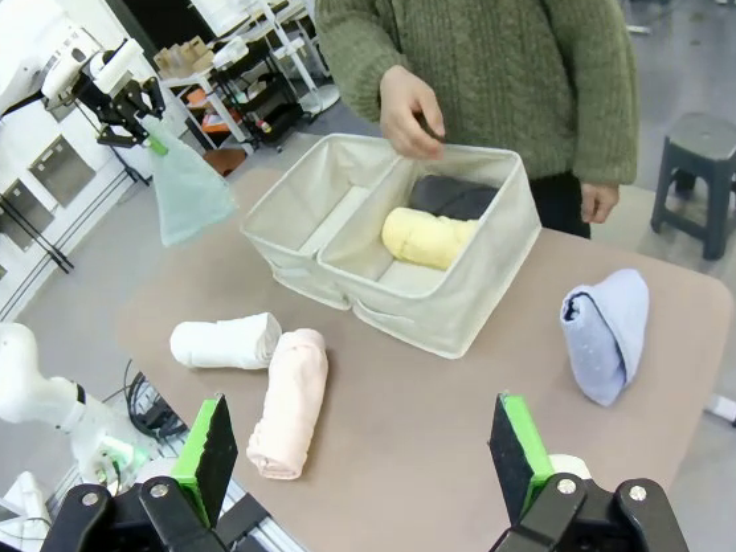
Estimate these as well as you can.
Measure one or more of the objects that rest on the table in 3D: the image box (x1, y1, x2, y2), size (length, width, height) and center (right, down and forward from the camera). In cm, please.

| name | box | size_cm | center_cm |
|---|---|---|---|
| blue rolled towel | [560, 269, 650, 406] | [18.7, 7.4, 18.4] | [29.2, 4.0, 50.3] |
| beige fabric storage box | [318, 146, 540, 359] | [29.8, 23.9, 14.6] | [10.0, -5.1, 72.1] |
| white rolled towel | [246, 330, 328, 481] | [21.7, 6.8, 8.2] | [-10.0, 18.7, 66.9] |

